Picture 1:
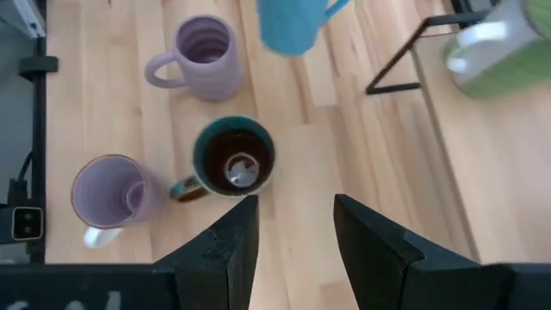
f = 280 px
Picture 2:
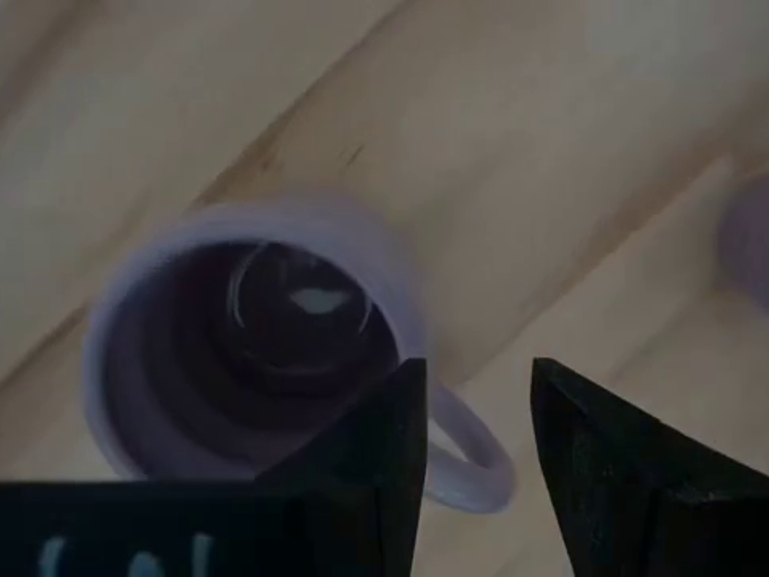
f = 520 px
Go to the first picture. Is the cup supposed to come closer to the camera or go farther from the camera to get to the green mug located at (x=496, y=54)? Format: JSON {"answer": "closer"}
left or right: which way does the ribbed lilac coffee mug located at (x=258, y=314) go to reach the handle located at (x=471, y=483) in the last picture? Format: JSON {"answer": "right"}
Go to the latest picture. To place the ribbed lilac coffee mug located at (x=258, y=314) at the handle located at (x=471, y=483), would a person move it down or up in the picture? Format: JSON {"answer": "down"}
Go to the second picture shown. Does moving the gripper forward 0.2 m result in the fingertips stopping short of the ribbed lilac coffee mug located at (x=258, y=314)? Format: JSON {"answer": false}
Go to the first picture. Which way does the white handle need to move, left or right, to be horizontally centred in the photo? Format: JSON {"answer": "left"}
